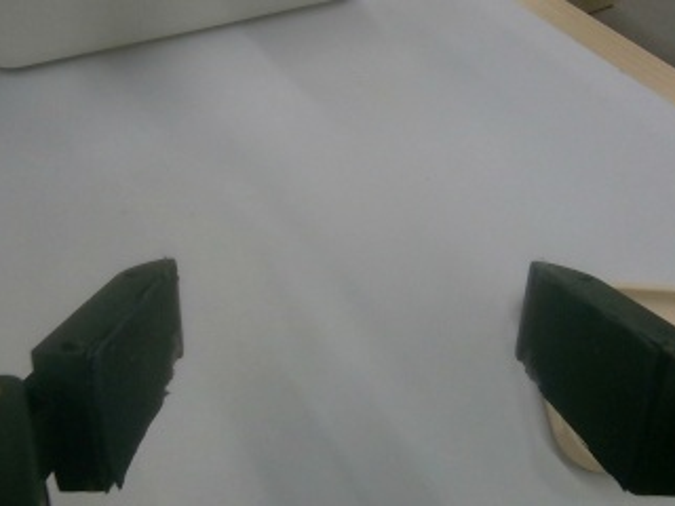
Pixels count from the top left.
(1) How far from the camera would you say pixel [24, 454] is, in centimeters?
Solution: 5.0
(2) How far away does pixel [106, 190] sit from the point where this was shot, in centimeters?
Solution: 21.5
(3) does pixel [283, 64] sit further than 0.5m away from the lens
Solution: no
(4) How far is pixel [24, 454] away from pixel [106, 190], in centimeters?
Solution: 19.0
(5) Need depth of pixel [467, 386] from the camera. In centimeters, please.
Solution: 18.9
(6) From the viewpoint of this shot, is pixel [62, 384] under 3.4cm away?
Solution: no
